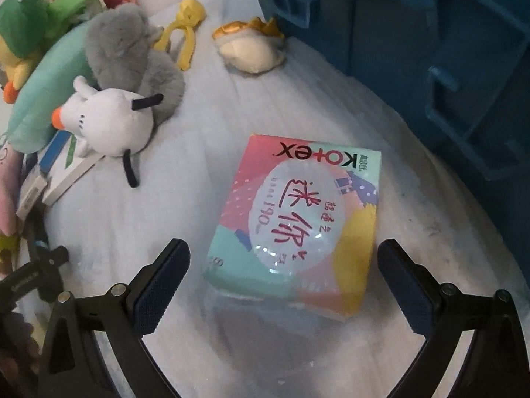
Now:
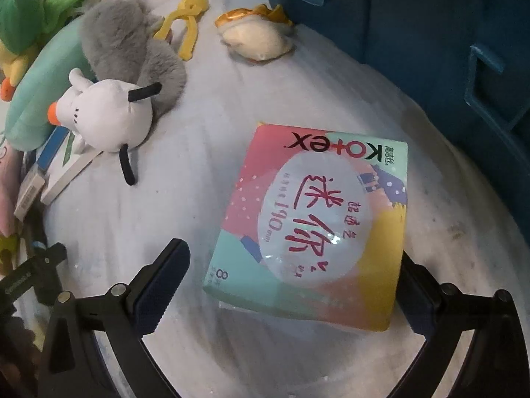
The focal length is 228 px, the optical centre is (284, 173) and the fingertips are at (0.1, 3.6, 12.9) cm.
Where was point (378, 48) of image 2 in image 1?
[361, 62]
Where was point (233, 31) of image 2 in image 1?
[229, 46]
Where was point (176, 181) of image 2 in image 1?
[176, 184]
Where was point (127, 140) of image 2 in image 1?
[130, 145]
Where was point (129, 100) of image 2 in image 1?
[132, 109]
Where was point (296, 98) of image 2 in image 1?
[286, 109]
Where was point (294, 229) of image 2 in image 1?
[279, 224]
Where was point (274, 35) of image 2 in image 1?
[267, 50]
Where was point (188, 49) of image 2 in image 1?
[186, 59]
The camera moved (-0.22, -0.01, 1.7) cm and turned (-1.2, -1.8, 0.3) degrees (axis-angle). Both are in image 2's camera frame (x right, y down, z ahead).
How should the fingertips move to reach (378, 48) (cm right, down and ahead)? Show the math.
Same point in image 1: (361, 62)
Lens distortion: too large to triangulate
Estimated depth ≈ 13.6 cm
Right of the camera ≈ 6.7 cm
Down from the camera ≈ -9.0 cm
Offset = (right, down, depth) − fingertips = (6.7, -9.0, 13.6) − (0.1, 3.6, 12.9) = (6.6, -12.6, 0.7) cm
Between the fingers? no
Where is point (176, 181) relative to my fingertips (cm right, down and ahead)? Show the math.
Same point in image 1: (176, 184)
Lens distortion: small
Without the rotation = (176, 184) rotated by (1.2, 1.8, -0.3) degrees = (185, 180)
Disparity in x = 185 − 176 = 9 px, too small to triangulate
Estimated depth ≈ 15.4 cm
Right of the camera ≈ -7.9 cm
Down from the camera ≈ 0.6 cm
Offset = (right, down, depth) − fingertips = (-7.9, 0.6, 15.4) − (0.1, 3.6, 12.9) = (-8.0, -3.0, 2.5) cm
Between the fingers? no
